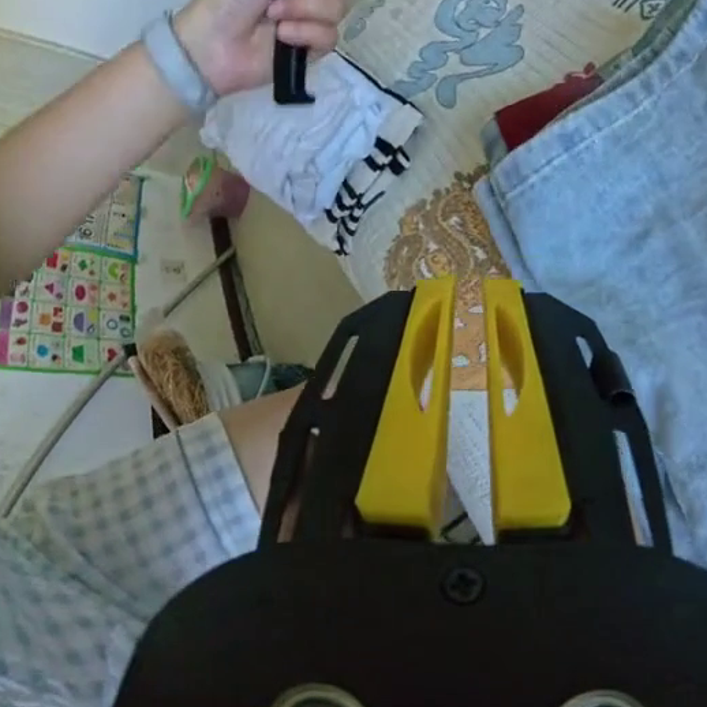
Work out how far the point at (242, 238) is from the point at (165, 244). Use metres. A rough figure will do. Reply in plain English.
Straight-line distance, the point at (242, 238) to the point at (165, 244): 0.3 m.
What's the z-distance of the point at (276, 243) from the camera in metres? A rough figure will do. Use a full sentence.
The point at (276, 243) has a depth from the camera of 1.4 m.
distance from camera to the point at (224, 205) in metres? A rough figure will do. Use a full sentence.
Relative to the camera, the point at (224, 205) sits at a depth of 1.5 m.
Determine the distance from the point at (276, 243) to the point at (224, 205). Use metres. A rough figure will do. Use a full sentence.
The segment joining the point at (276, 243) and the point at (224, 205) has a length of 0.3 m.
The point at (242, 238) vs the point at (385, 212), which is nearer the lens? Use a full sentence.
Between the point at (242, 238) and the point at (385, 212), the one that comes first in depth is the point at (385, 212).
